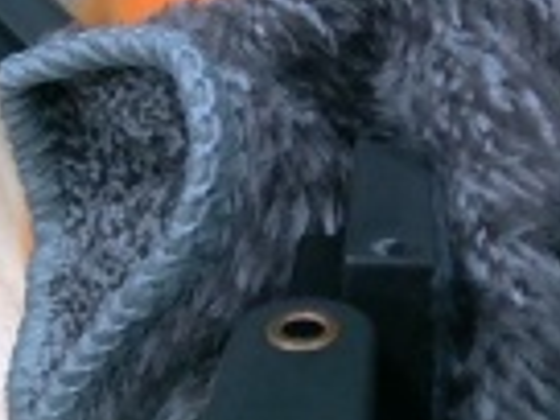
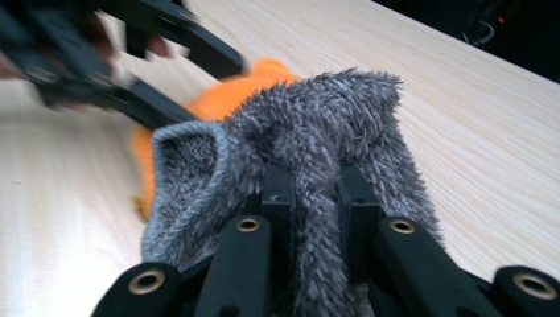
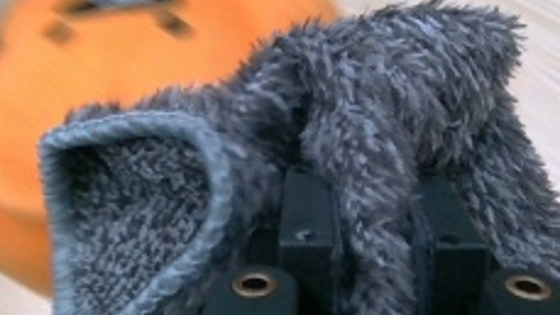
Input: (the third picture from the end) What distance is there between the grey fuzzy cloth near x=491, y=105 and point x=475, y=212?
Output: 0.010 metres
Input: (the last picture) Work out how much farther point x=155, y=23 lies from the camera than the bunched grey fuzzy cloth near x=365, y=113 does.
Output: 0.054 metres
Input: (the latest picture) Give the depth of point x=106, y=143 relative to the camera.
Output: 0.095 metres
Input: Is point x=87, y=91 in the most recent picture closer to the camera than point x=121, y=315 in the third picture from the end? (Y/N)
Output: N
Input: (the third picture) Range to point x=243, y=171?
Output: 0.089 metres
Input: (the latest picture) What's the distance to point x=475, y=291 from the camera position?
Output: 0.073 metres
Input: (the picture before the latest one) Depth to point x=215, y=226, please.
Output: 0.090 metres
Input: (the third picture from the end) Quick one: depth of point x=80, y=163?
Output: 0.108 metres
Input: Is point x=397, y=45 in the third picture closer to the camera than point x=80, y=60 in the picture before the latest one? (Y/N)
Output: Y
